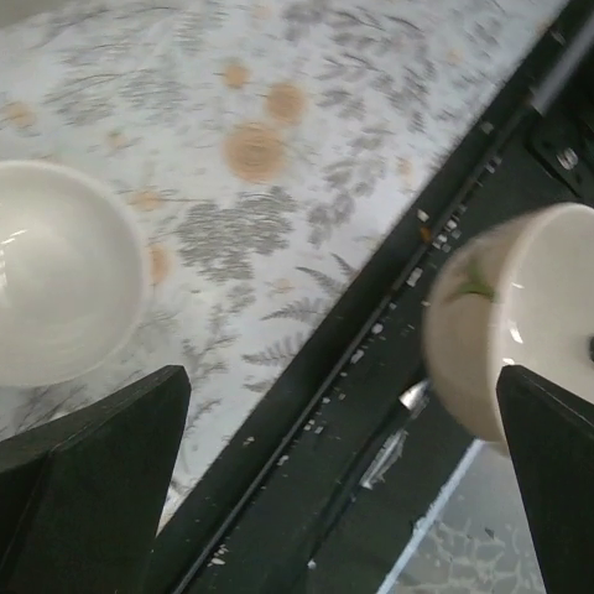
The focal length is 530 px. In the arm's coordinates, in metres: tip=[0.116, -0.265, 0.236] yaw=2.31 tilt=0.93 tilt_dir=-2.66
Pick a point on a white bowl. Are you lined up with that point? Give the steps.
White bowl: pixel (21, 266)
Spot straight below the gripper: (242, 332)
Error right in the image ≈ -0.133 m
Error up in the image ≈ 0.041 m
Image right, in the arm's axes = (cos(yaw), sin(yaw)) = (cos(2.31), sin(2.31)) = (-0.674, 0.739)
Image up, in the arm's axes = (-sin(yaw), cos(yaw)) = (-0.739, -0.674)
Move = error right × image right + error up × image up = -0.133 × (-0.674, 0.739) + 0.041 × (-0.739, -0.674) = (0.059, -0.126) m
Target = tip + move = (0.116, -0.265) + (0.059, -0.126) = (0.175, -0.391) m
Length of the move = √(0.059² + (-0.126)²) = 0.139 m
Lined up (within 0.02 m)? 0.139 ≥ 0.02, so no
